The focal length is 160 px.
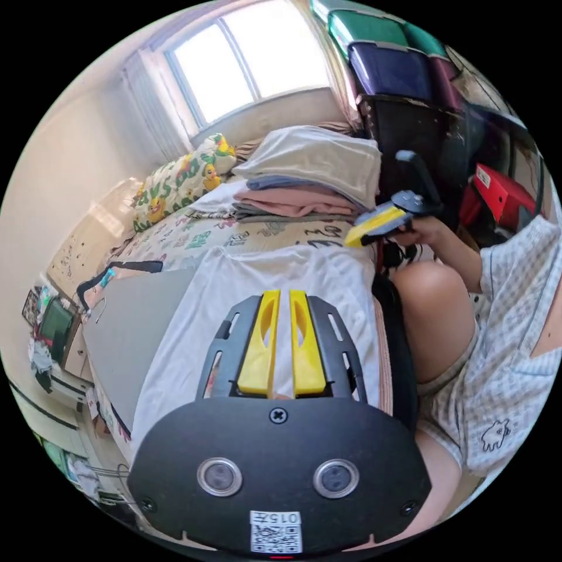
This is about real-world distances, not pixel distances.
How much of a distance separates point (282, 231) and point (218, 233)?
0.27 meters

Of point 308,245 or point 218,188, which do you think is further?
point 218,188

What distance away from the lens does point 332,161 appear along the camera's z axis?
1.220ft

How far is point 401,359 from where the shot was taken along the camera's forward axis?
0.697 ft

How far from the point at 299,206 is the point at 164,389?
56.0cm

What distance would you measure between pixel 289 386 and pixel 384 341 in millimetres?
168

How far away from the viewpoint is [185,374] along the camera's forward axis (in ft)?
0.79

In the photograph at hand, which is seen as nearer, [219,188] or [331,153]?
[331,153]

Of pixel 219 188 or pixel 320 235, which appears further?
pixel 219 188

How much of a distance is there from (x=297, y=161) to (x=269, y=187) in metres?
0.12

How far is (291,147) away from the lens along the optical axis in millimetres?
400

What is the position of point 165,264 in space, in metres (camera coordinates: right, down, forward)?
(-0.485, -0.087, 0.576)

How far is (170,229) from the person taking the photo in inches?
33.78

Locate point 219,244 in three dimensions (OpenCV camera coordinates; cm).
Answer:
(-20.9, -13.8, 51.6)

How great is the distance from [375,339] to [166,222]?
1.44 meters

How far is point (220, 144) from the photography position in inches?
41.10

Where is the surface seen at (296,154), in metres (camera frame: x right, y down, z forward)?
(0.040, -0.375, 0.382)

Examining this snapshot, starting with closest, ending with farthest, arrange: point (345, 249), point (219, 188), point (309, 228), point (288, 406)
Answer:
point (288, 406)
point (345, 249)
point (309, 228)
point (219, 188)

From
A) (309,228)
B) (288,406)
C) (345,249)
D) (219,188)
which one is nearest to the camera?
(288,406)

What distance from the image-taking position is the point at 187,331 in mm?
306

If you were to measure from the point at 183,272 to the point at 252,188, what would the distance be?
356mm

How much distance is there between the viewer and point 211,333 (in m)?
0.29

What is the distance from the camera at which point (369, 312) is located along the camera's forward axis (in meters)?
0.24
